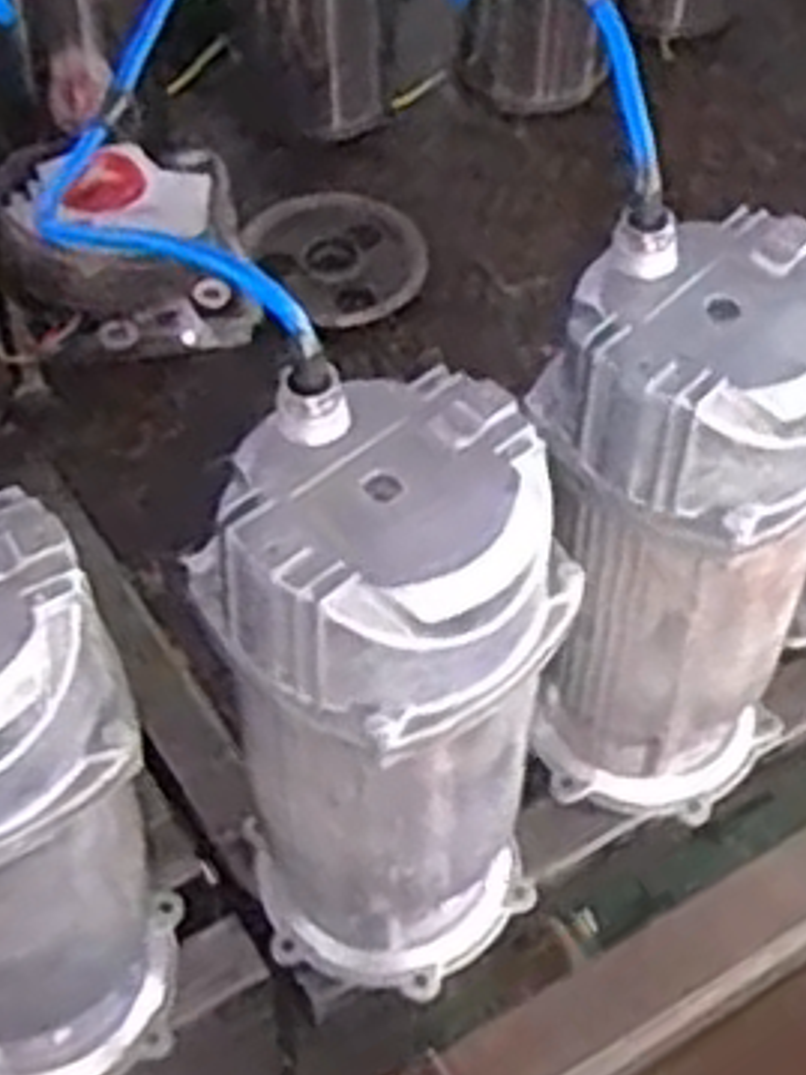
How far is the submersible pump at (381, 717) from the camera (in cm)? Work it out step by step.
Opposite edges: (438, 367), (340, 986)
Physical size ≈ 26.8 cm
Apparent size = √((438 − 340)² + (986 − 367)²) = 627 px
Focal length ≈ 1670 px
Distance from the camera = focal length × physical size ÷ apparent size = 1670 × 26.8 ÷ 627 = 71.4 cm
